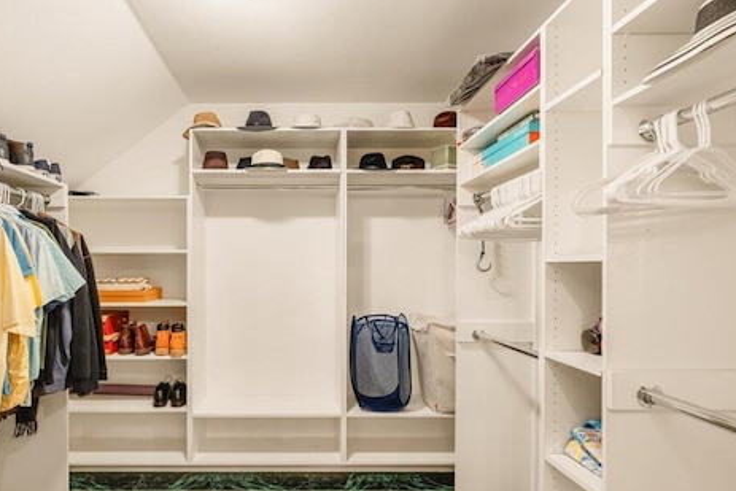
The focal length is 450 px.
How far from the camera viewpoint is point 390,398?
2645 millimetres

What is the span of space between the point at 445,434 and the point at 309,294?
1.28 metres

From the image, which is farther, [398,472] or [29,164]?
[398,472]

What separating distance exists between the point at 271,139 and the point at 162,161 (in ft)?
2.58

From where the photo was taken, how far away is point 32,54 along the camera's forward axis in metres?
1.65

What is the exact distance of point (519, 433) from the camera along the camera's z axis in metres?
2.44

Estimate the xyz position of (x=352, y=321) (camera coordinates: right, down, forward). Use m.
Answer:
(-0.11, 0.49, 2.83)

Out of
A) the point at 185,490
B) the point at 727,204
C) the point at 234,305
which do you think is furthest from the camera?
the point at 234,305

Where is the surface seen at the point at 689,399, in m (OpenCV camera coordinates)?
(0.81, 0.40, 1.23)

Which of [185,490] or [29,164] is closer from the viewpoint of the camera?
[29,164]

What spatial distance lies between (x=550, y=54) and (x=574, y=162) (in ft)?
1.21

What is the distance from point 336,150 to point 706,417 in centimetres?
229

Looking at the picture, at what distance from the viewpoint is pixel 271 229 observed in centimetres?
292

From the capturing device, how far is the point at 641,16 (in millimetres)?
1216

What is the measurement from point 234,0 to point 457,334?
1877 mm

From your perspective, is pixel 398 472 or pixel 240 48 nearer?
pixel 240 48

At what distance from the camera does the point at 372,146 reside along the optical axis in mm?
2924

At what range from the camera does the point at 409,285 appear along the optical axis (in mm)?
2989

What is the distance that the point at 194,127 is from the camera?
252 centimetres

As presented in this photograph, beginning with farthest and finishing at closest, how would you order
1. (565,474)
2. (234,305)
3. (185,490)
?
(234,305)
(185,490)
(565,474)

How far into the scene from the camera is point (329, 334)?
296 centimetres

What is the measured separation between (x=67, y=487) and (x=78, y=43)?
84.5 inches

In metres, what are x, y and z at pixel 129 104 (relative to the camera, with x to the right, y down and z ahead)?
(-1.33, -0.79, 2.40)
